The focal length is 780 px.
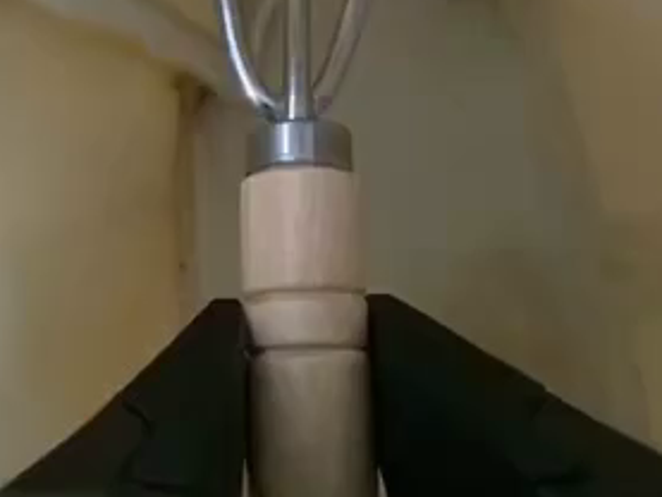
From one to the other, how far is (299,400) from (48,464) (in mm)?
36

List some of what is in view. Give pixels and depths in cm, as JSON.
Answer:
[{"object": "wooden-handled fork", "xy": [304, 111], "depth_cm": 10.5}]

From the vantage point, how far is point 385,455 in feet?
0.317

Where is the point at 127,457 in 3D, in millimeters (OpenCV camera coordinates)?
(-17, 17, 63)

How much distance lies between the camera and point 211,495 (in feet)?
0.225

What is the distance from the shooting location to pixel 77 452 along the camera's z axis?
64mm

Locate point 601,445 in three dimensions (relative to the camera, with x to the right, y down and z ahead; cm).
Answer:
(2.2, 1.6, 7.0)

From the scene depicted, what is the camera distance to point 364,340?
0.325ft

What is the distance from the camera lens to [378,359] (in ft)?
0.314

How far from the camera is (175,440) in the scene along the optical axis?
6.6cm

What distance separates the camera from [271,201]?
0.099 m

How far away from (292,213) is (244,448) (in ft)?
0.096

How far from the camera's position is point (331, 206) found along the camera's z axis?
10.0 centimetres
